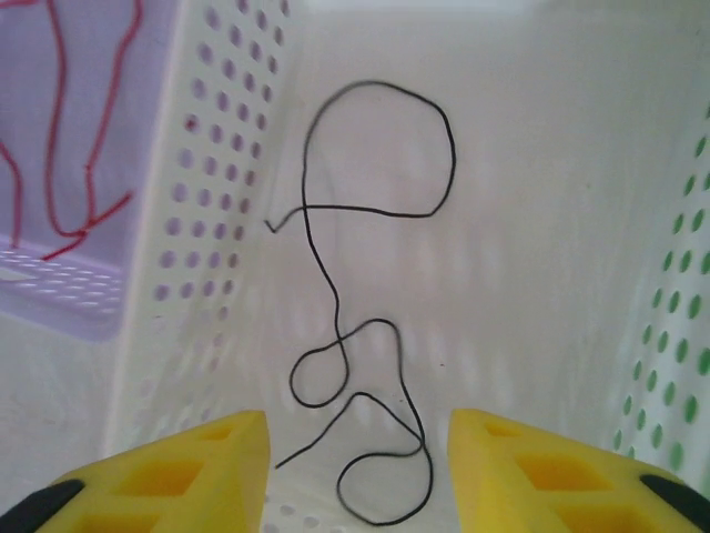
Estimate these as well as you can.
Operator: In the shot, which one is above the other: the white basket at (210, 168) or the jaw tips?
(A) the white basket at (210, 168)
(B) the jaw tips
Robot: (A) the white basket at (210, 168)
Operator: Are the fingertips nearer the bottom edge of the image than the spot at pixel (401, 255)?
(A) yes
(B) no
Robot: (A) yes
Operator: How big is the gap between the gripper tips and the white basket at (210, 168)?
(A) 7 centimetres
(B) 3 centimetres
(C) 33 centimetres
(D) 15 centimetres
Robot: (D) 15 centimetres
